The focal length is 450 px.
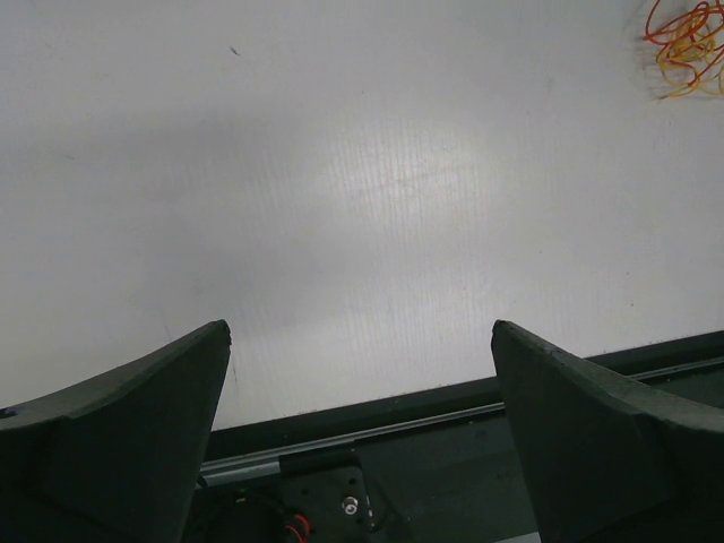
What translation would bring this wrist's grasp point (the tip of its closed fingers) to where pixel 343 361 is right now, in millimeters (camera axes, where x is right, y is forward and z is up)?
(-15, 202, -48)

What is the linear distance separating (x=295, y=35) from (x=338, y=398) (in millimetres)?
268

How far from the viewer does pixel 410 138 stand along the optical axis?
1.051ft

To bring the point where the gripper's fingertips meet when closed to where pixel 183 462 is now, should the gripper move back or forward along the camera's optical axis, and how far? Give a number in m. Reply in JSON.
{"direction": "back", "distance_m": 0.038}

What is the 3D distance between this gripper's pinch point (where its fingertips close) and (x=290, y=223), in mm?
189

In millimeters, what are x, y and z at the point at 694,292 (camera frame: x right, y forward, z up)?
(290, 387, -12)

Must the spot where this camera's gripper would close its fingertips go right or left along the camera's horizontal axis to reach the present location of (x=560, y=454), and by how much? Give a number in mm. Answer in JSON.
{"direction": "right", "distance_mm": 45}

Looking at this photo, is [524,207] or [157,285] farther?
[524,207]

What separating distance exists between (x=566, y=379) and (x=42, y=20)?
350 millimetres

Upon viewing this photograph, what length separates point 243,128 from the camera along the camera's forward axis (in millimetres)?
302

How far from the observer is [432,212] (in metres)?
0.335

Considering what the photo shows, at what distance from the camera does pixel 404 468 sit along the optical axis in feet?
1.241

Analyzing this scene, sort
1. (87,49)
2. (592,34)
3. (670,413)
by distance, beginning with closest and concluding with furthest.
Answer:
(670,413), (87,49), (592,34)

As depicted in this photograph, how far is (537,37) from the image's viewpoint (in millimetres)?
318

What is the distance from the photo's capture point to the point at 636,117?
0.342 m

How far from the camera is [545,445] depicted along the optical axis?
0.106m

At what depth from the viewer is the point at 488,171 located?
334 millimetres

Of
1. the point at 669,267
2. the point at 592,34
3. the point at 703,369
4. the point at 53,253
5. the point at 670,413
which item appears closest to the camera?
the point at 670,413

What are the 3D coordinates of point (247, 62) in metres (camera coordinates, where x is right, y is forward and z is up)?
(-0.078, 0.293, 0.143)

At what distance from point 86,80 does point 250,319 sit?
0.190 meters

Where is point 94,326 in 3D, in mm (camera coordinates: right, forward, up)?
(-195, 317, -34)

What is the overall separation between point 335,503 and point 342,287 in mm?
187

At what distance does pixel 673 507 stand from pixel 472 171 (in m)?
0.294

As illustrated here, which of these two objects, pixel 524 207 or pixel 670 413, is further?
pixel 524 207

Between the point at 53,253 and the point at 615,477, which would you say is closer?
the point at 615,477

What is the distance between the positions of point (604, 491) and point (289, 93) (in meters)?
0.292

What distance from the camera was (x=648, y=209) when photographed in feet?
1.187
